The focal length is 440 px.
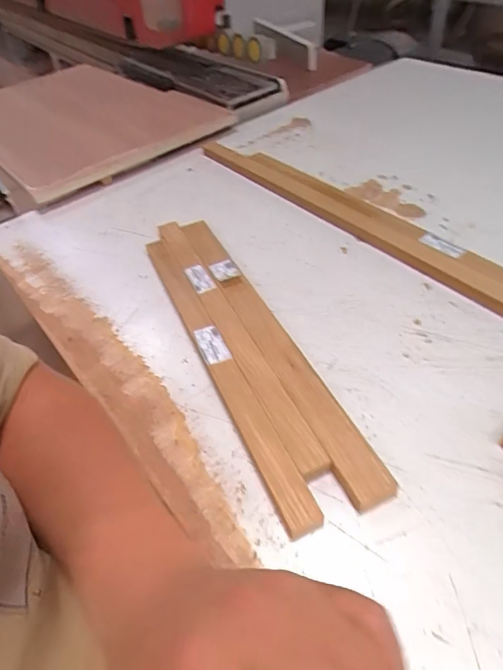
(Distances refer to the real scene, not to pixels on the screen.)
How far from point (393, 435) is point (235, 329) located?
0.693ft

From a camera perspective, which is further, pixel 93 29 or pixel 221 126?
pixel 93 29

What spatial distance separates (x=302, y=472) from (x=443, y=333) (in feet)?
0.848

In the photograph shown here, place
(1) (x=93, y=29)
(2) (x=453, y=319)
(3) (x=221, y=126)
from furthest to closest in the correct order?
1. (1) (x=93, y=29)
2. (3) (x=221, y=126)
3. (2) (x=453, y=319)

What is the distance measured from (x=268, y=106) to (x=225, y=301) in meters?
0.715

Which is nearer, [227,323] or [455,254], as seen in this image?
[227,323]

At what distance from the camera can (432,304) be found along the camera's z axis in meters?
0.561

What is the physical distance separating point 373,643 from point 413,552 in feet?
0.803

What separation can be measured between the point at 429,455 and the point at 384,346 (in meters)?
0.142

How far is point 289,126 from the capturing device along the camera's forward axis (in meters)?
0.984

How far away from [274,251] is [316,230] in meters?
0.080

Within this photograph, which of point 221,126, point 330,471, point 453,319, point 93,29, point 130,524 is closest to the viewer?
point 130,524

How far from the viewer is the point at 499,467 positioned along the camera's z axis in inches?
15.93

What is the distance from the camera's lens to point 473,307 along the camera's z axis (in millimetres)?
559

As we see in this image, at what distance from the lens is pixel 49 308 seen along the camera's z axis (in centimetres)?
62.0

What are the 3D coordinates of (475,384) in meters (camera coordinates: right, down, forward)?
(0.241, 0.054, 0.470)

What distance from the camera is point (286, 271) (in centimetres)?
62.2

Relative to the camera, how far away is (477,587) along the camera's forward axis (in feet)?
1.120

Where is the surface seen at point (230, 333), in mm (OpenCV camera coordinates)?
(-25, -1, 519)

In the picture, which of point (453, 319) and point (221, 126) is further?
point (221, 126)

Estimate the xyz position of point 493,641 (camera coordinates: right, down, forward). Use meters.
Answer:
(0.176, 0.223, 0.318)

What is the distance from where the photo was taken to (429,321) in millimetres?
541

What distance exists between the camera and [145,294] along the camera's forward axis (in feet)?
1.997
